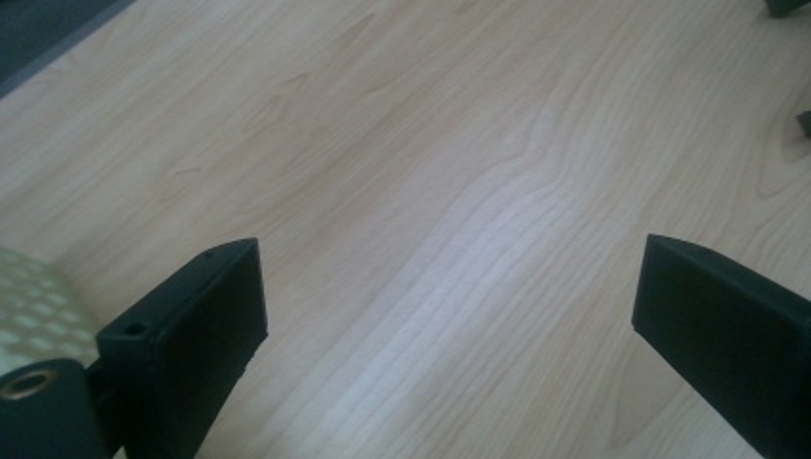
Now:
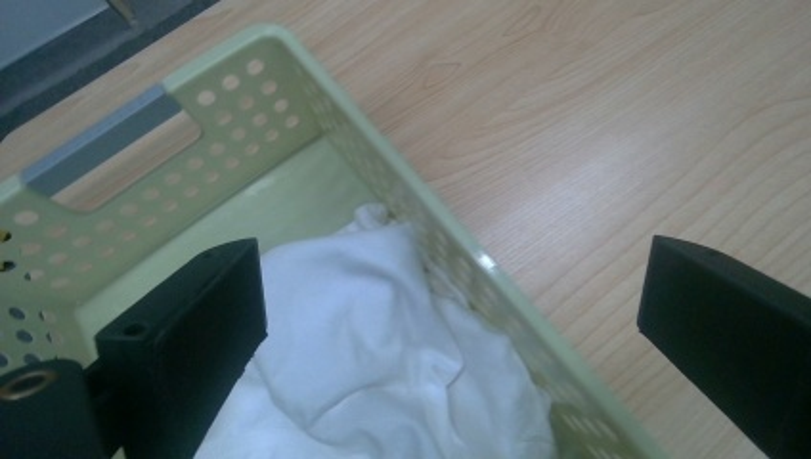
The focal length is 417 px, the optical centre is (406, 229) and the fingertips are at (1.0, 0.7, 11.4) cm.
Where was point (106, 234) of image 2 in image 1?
out of view
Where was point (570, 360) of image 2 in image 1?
out of view
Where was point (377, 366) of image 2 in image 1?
out of view
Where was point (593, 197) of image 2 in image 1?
[323, 296]
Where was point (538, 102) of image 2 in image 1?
[273, 198]
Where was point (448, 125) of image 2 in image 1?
[185, 237]
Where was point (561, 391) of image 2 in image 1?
out of view
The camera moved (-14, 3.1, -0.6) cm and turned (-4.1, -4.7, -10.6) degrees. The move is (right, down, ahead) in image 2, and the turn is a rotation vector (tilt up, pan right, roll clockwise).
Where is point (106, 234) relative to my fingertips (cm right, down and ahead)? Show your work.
Same point in image 1: out of view, so can't triangulate
Estimated depth ~ 23.6 cm
Right of the camera ~ -17.2 cm
Down from the camera ~ 0.3 cm
From the fingertips = (right, down, depth) - fingertips = (-17.2, 0.3, 23.6) - (1.0, 0.7, 11.4) = (-18.2, -0.4, 12.2) cm
Between the fingers? no
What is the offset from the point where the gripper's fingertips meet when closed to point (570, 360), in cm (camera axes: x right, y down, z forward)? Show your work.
Same point in image 1: out of view, so can't triangulate
Estimated depth ~ 13.6 cm
Right of the camera = (x - centre x) * depth / focal length = (570 - 406) * 13.6 / 417 = 5.3 cm
Down from the camera = (y - centre y) * depth / focal length = (360 - 229) * 13.6 / 417 = 4.3 cm
From the fingertips = (right, down, depth) - fingertips = (5.3, 4.3, 13.6) - (1.0, 0.7, 11.4) = (4.3, 3.6, 2.2) cm
Between the fingers? no
